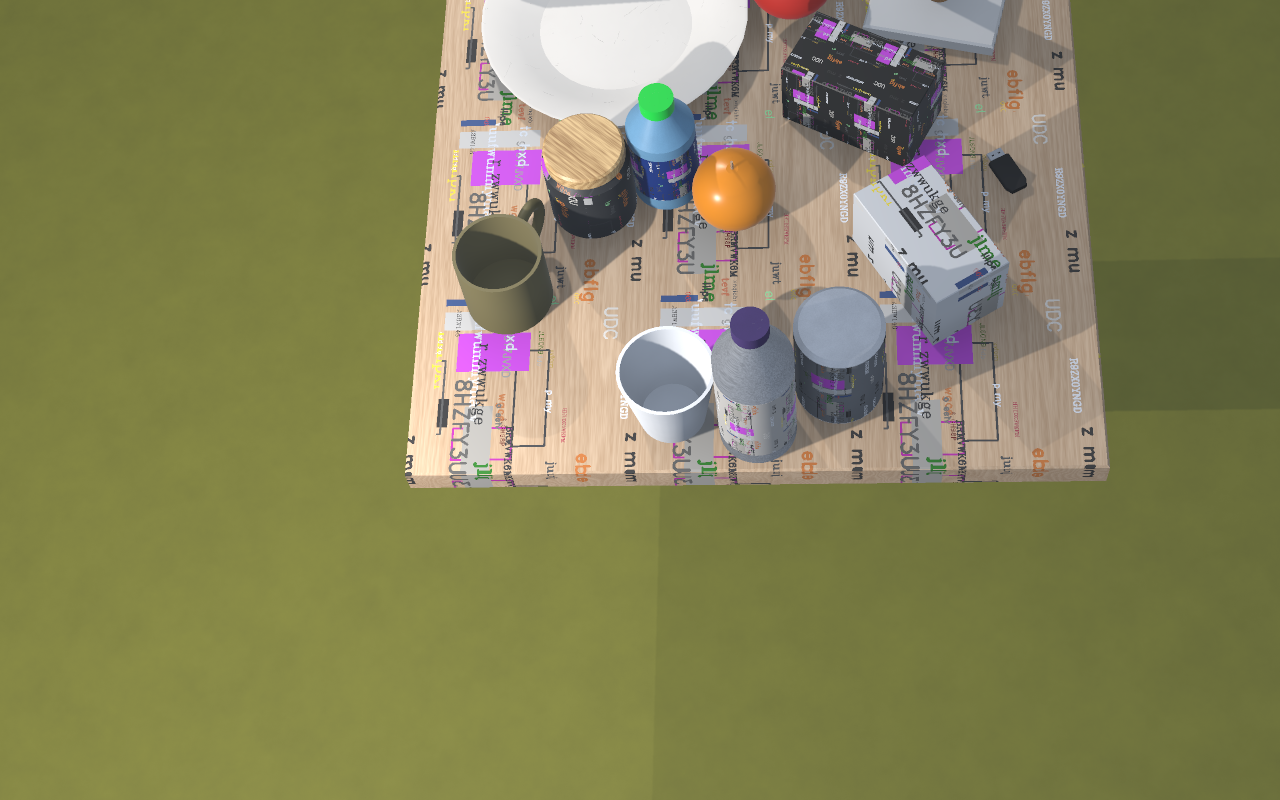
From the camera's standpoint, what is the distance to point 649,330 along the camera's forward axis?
1.609 m

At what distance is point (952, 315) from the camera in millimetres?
1639

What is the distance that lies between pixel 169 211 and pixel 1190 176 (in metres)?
1.369

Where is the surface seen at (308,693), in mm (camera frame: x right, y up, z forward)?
(-398, -353, 2358)

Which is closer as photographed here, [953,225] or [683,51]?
[953,225]

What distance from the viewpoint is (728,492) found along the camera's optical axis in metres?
2.426

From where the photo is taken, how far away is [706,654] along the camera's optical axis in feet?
7.663

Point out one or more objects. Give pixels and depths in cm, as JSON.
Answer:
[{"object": "jar", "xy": [589, 176], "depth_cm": 166.2}, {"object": "mug", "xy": [504, 265], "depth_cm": 173.7}]

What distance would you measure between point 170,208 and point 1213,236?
4.562 feet

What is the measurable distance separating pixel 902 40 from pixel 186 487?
115.7 centimetres

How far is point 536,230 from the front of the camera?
1.725 m

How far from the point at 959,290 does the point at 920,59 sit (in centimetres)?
23.1

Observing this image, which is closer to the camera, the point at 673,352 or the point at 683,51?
the point at 673,352

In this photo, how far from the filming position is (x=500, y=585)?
7.867ft

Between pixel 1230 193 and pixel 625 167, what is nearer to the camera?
pixel 625 167

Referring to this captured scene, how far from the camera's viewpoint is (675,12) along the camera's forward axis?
6.046 ft

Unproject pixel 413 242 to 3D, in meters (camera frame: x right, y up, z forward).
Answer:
(-0.303, 0.211, 2.627)

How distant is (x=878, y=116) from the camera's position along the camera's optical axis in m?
1.701
